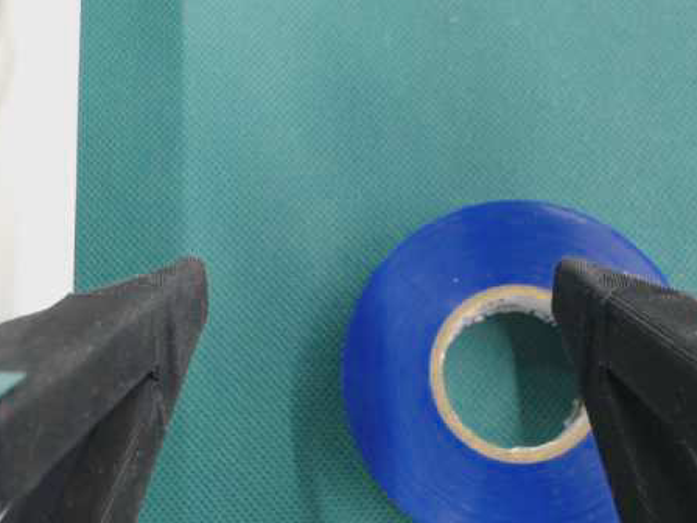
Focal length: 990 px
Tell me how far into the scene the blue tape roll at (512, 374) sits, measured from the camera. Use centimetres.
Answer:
22.7 cm
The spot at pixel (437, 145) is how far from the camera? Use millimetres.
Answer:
240 mm
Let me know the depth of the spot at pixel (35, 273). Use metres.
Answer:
0.236 m
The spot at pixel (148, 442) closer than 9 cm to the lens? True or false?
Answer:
false
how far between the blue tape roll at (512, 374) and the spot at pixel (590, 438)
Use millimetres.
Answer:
27 mm
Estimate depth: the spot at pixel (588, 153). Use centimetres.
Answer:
23.8 cm
